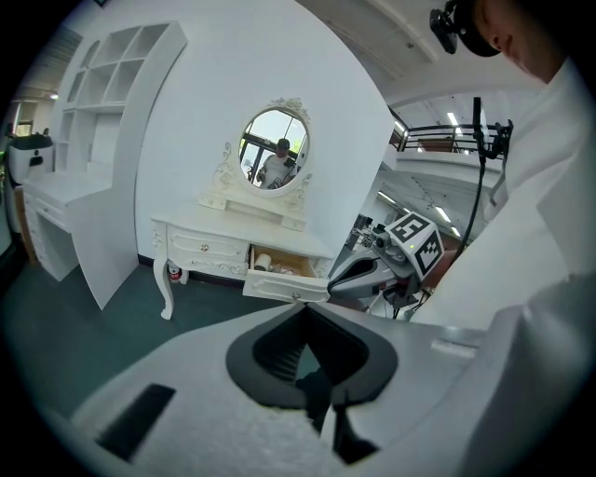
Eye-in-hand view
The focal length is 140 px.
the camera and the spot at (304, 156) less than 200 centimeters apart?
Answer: yes
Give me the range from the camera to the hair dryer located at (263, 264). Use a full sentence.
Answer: From the lens, the hair dryer located at (263, 264) is about 63 centimeters away.
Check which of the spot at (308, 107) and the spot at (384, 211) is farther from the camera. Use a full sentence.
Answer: Given the spot at (308, 107) and the spot at (384, 211), the farther one from the lens is the spot at (384, 211).
